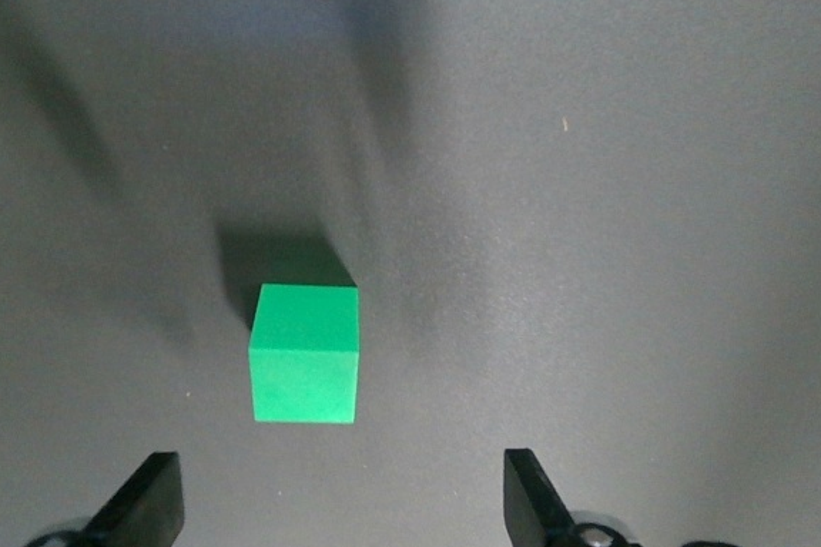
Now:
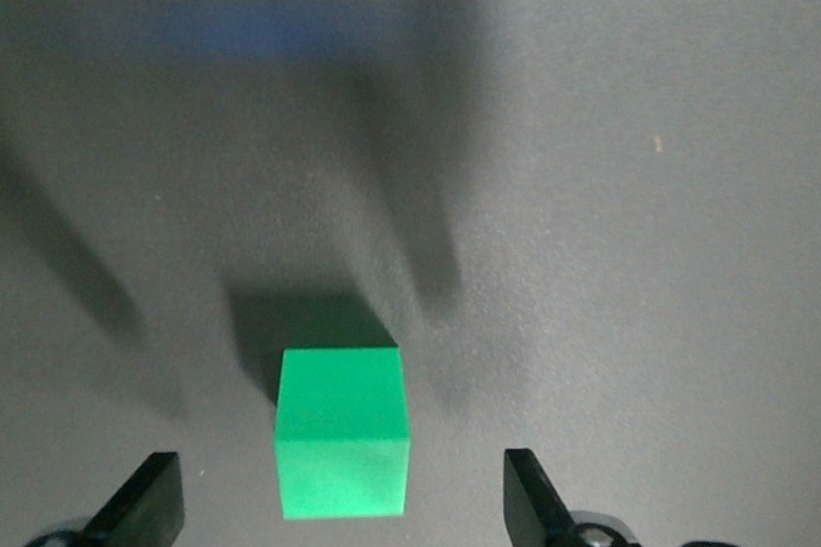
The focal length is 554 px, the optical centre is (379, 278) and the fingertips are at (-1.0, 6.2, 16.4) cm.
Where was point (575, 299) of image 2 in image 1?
[503, 253]
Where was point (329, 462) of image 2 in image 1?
[293, 370]
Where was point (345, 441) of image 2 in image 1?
[307, 351]
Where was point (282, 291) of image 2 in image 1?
[263, 232]
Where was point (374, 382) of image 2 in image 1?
[334, 313]
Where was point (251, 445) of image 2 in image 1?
[230, 368]
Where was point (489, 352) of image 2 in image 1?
[433, 296]
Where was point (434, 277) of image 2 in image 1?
[386, 227]
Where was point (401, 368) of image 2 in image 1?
[358, 304]
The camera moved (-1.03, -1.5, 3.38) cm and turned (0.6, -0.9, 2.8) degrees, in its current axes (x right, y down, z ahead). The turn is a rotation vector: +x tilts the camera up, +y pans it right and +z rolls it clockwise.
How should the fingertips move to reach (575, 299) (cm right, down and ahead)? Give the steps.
Match in image 1: (503, 253)
Lens distortion: small
Corrected for the turn = (503, 253) rotated by (-0.6, 0.9, -2.8) degrees = (511, 252)
Disparity in x = 511 - 575 = -64 px
Pixels from centre = 511 - 379 = 132 px
Depth = (focal length * move right - pixels from centre * move ahead) / disparity = (554 * (-1.03) - 132 * 3.38) / (-64) = (-570.62 - 446.16) / (-64) = -1016.78 / (-64) = 15.9 cm
Right of the camera = (x - centre x) * depth / focal length = (575 - 379) * 15.9 / 554 = 5.6 cm
Down from the camera = (y - centre y) * depth / focal length = (299 - 278) * 15.9 / 554 = 0.6 cm
From the fingertips = (right, down, depth) - fingertips = (5.6, 0.6, 15.9) - (-1.0, 6.2, 16.4) = (6.6, -5.6, -0.5) cm
Between the fingers? no
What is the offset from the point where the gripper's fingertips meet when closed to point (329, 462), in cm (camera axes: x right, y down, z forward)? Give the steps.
Match in image 1: (293, 370)
Lens distortion: small
Corrected for the turn = (293, 370) rotated by (-0.6, 0.9, -2.8) degrees = (306, 380)
Disparity in y = 380 - 462 = -82 px
Pixels from centre = 380 - 278 = 102 px
Depth = (focal length * move down - pixels from centre * move ahead) / disparity = (554 * (-1.5) - 102 * 3.38) / (-82) = (-831 - 344.76) / (-82) = -1175.76 / (-82) = 14.3 cm
Right of the camera = (x - centre x) * depth / focal length = (329 - 379) * 14.3 / 554 = -1.3 cm
Down from the camera = (y - centre y) * depth / focal length = (462 - 278) * 14.3 / 554 = 4.7 cm
From the fingertips = (right, down, depth) - fingertips = (-1.3, 4.7, 14.3) - (-1.0, 6.2, 16.4) = (-0.3, -1.5, -2.1) cm
Between the fingers? maybe
